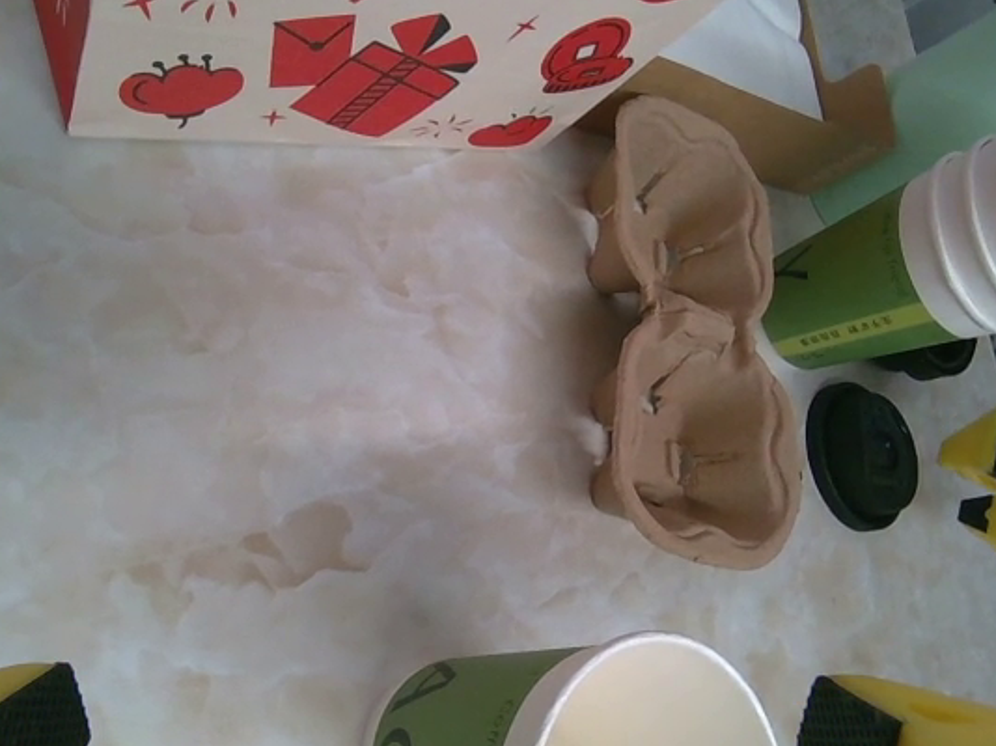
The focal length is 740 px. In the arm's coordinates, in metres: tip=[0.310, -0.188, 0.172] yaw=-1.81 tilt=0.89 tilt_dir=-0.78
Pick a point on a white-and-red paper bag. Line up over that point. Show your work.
White-and-red paper bag: pixel (293, 64)
Going straight down, the gripper lands at: (162, 668)
Offset right in the picture ≈ 0.009 m
Offset up in the picture ≈ 0.186 m
Picture right, in the arm's axes = (cos(yaw), sin(yaw)) = (cos(-1.81), sin(-1.81)) = (-0.237, -0.972)
Picture up, in the arm's axes = (-sin(yaw), cos(yaw)) = (0.972, -0.237)
Move = offset right * picture right + offset up * picture up = 0.009 * (-0.237, -0.972) + 0.186 * (0.972, -0.237) = (0.179, -0.053) m
Target = tip + move = (0.310, -0.188) + (0.179, -0.053) = (0.489, -0.241) m
Distance to move = sqrt(0.179^2 + (-0.053)^2) = 0.187 m
Lined up already (within 0.02 m)? 0.187 >= 0.02, so no
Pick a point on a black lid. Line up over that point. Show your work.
Black lid: pixel (862, 452)
Going straight down, the gripper lands at: (162, 668)
Offset right in the picture ≈ 0.359 m
Offset up in the picture ≈ 0.112 m
Picture right, in the arm's axes = (cos(yaw), sin(yaw)) = (cos(-1.81), sin(-1.81)) = (-0.237, -0.972)
Picture up, in the arm's axes = (-sin(yaw), cos(yaw)) = (0.972, -0.237)
Move = offset right * picture right + offset up * picture up = 0.359 * (-0.237, -0.972) + 0.112 * (0.972, -0.237) = (0.024, -0.375) m
Target = tip + move = (0.310, -0.188) + (0.024, -0.375) = (0.334, -0.563) m
Distance to move = sqrt(0.024^2 + (-0.375)^2) = 0.376 m
Lined up already (within 0.02 m)? 0.376 >= 0.02, so no
